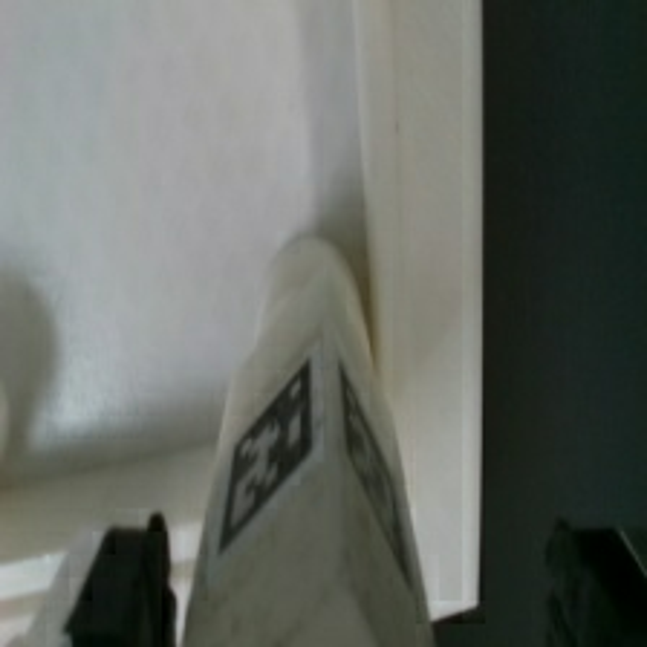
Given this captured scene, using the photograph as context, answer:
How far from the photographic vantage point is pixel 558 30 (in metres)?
0.13

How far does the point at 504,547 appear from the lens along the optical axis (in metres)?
0.17

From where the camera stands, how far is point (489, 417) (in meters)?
0.16

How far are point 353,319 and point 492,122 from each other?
0.06 m

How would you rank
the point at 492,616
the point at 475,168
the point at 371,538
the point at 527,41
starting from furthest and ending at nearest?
1. the point at 492,616
2. the point at 527,41
3. the point at 475,168
4. the point at 371,538

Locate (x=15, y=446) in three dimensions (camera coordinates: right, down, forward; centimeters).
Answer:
(-10.4, 2.4, 15.1)

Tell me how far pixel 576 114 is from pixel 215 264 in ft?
0.37

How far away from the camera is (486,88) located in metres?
0.14

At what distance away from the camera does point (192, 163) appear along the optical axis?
5.33 inches

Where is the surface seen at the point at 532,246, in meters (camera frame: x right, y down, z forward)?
(0.066, -0.013, 0.146)

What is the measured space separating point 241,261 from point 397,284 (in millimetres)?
51

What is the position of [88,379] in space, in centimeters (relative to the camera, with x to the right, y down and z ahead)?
(-7.8, 1.1, 14.8)

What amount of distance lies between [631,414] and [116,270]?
17.5 centimetres

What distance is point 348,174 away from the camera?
0.452 ft

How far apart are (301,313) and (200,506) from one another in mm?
53

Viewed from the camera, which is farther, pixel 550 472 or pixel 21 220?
pixel 550 472

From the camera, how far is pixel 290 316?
0.361ft

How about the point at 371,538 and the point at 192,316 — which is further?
the point at 192,316

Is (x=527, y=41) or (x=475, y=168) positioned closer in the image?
(x=475, y=168)

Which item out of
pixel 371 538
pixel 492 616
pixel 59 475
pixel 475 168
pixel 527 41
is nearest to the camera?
pixel 371 538

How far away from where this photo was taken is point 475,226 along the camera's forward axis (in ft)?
0.38

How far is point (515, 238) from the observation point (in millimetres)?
146
